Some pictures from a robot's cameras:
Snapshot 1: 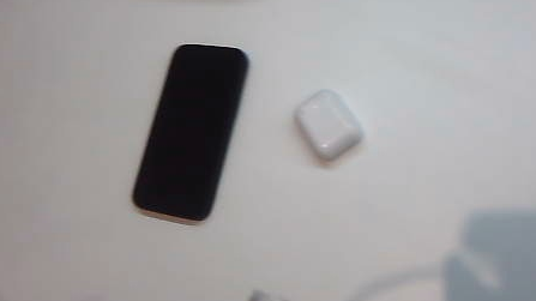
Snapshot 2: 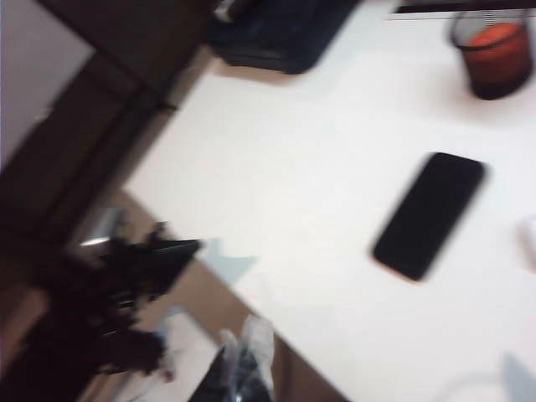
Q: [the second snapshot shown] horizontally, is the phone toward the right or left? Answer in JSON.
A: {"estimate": "right"}
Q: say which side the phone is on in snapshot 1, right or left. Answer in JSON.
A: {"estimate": "left"}
